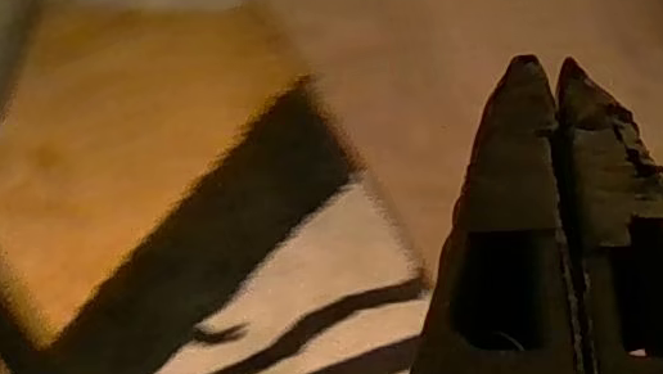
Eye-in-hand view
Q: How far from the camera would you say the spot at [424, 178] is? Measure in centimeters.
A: Close to 65.5cm.
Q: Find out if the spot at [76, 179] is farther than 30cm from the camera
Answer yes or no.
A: yes
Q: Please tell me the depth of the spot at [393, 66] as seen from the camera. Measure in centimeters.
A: Close to 61.5cm.
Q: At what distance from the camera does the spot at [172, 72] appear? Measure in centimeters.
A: Its depth is about 63.8cm.
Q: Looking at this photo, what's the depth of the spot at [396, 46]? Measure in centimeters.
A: It's about 60.9cm away.
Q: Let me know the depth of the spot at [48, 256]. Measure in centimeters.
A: Around 71.9cm.
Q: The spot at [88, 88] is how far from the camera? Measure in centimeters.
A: Depth: 65.0cm.
